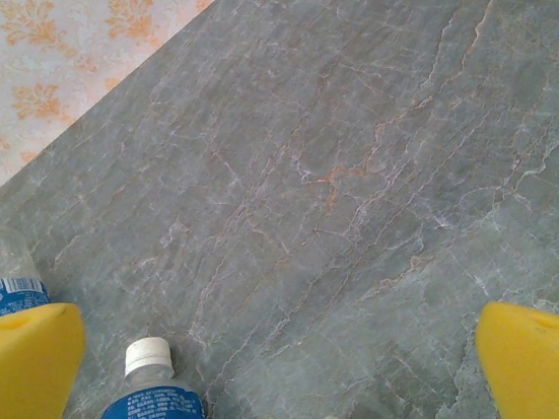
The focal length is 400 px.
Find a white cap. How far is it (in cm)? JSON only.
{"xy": [144, 352], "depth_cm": 26.6}
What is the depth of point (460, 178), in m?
0.249
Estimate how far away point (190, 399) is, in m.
0.244
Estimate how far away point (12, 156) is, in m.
0.475
